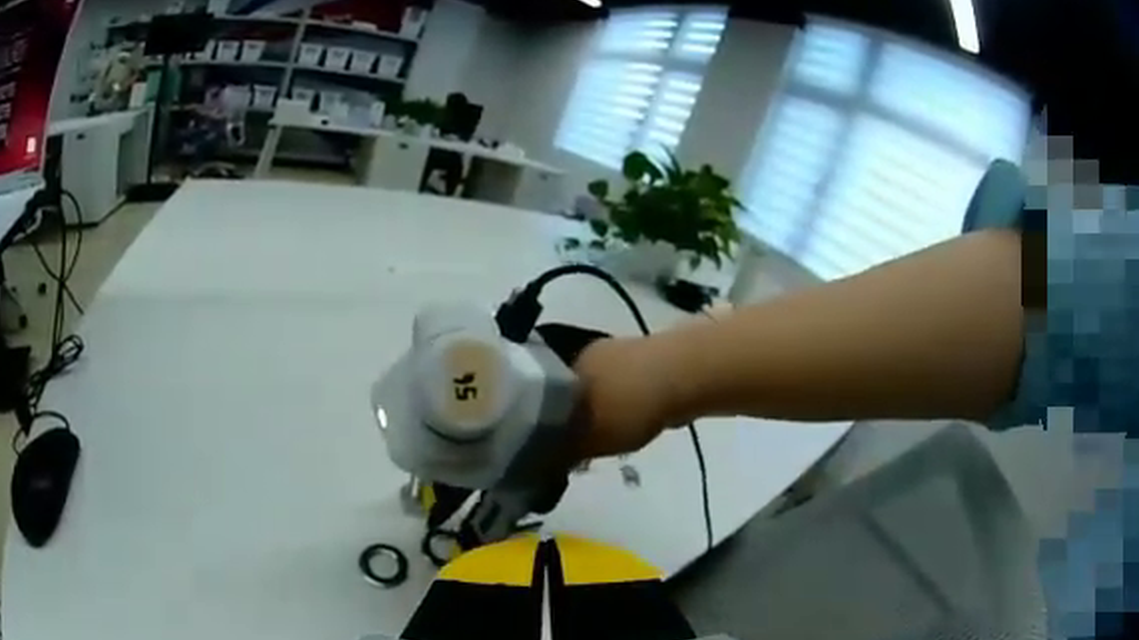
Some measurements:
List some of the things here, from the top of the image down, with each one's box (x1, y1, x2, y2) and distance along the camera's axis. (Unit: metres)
1. white window blind: [555, 8, 726, 167], 3.574 m
2. green potted plant: [385, 98, 445, 132], 3.162 m
3. green potted plant: [565, 152, 742, 281], 1.017 m

